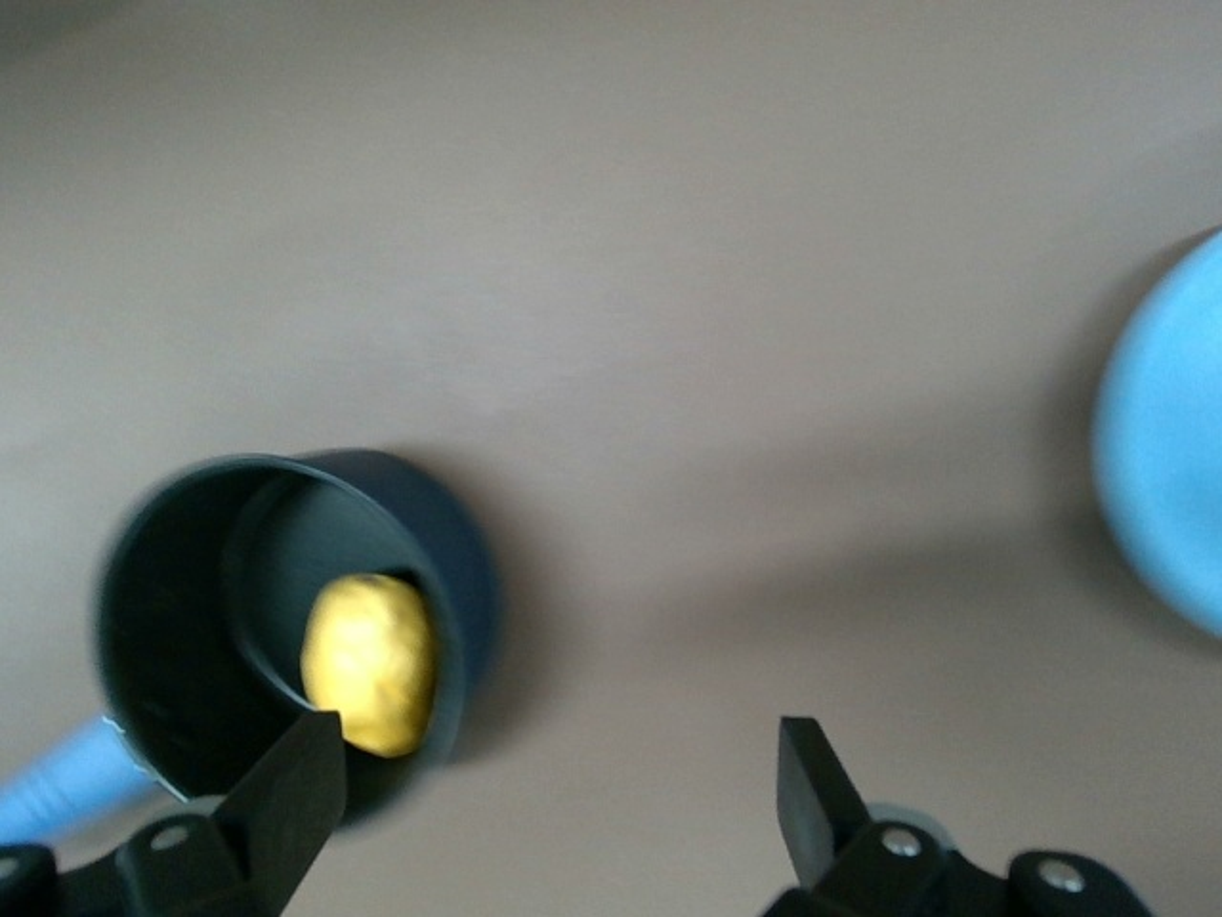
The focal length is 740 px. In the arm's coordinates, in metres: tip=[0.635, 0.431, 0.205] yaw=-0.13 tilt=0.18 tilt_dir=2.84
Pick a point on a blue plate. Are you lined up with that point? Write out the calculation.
Blue plate: at (1159, 396)
Where the gripper would land: (663, 544)
Offset right in the picture: about 0.219 m
Offset up in the picture: about 0.070 m
Picture right, in the arm's axes = (cos(yaw), sin(yaw)) = (cos(-0.13), sin(-0.13)) = (0.992, -0.130)
Picture up, in the arm's axes = (-sin(yaw), cos(yaw)) = (0.130, 0.992)
Move = offset right * picture right + offset up * picture up = 0.219 * (0.992, -0.130) + 0.070 * (0.130, 0.992) = (0.226, 0.041) m
Target = tip + move = (0.635, 0.431) + (0.226, 0.041) = (0.861, 0.472) m
Distance to move = sqrt(0.226^2 + 0.041^2) = 0.230 m
Lined up (within 0.02 m)? 0.230 >= 0.02, so no
